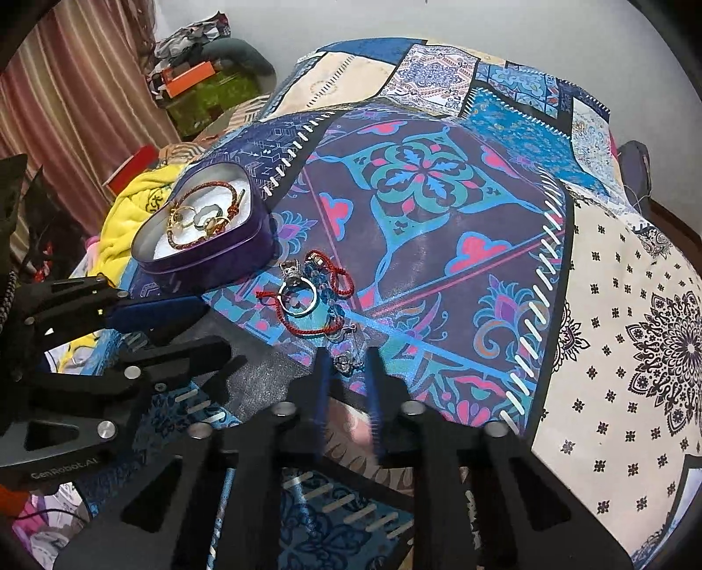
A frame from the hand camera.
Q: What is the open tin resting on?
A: The open tin is resting on a patterned patchwork cover.
Q: Please report the distance between the lens and the spot at <190, 156>.
A: Depth: 71.1 cm.
Q: Which of the spot at <392, 275> and the spot at <312, 492> is at the greater distance from the camera?
A: Looks like the spot at <392, 275>.
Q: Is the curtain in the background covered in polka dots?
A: No, it has stripes.
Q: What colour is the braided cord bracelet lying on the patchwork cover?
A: The braided cord bracelet is red.
Q: In this image, which is closer: the purple heart-shaped tin at <220, 259> or the spot at <395, 489>?
A: The spot at <395, 489> is in front.
Q: Is the spot at <302, 137> or the spot at <392, 433> the nearer one?
A: The spot at <392, 433> is nearer the lens.
